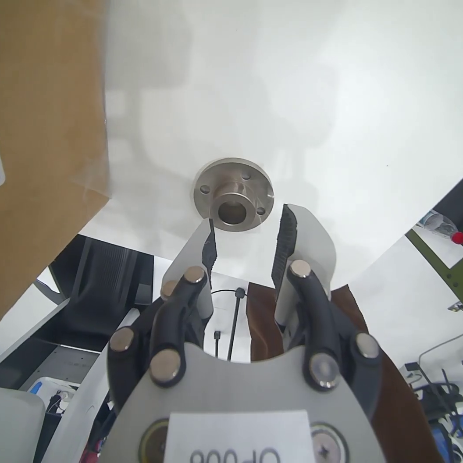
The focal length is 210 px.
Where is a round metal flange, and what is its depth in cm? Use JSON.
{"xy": [233, 192], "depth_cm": 13.0}
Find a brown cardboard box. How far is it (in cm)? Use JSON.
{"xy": [41, 50], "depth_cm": 6.9}
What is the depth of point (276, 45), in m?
0.10
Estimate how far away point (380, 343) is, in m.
1.62
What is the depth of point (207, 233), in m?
0.12
